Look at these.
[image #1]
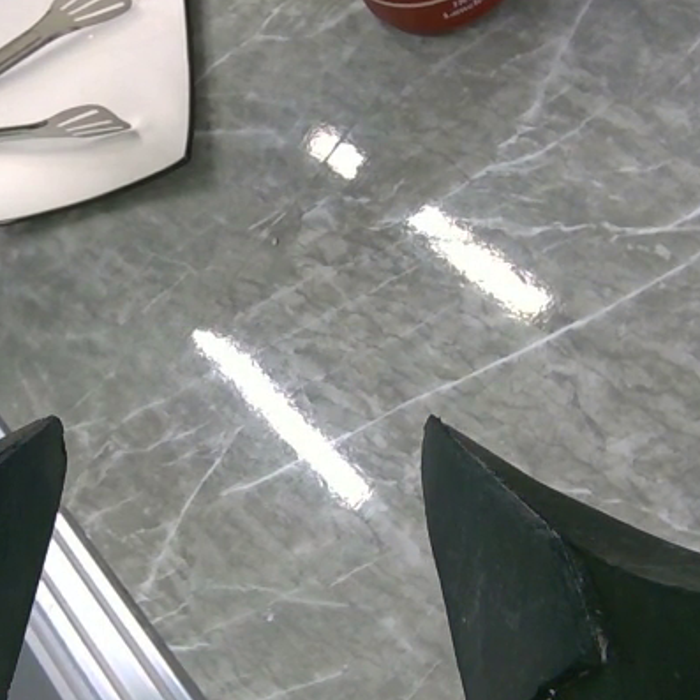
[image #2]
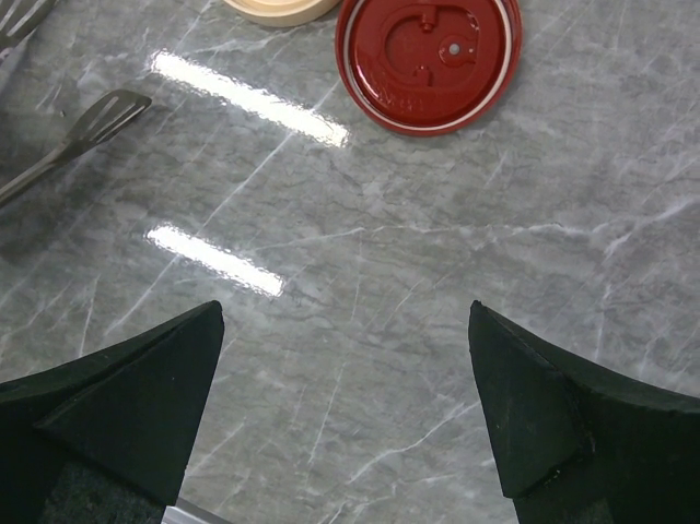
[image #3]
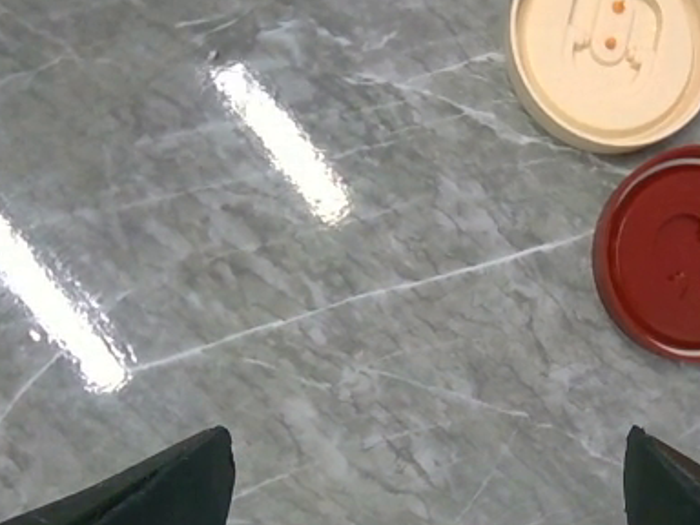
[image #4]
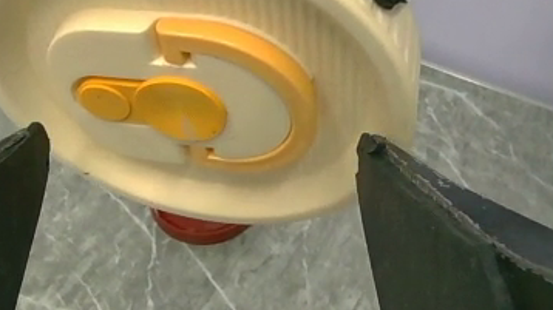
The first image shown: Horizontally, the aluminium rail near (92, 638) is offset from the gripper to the left.
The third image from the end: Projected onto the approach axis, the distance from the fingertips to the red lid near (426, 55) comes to 0.206 metres.
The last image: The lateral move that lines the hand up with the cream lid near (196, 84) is 0.001 metres left.
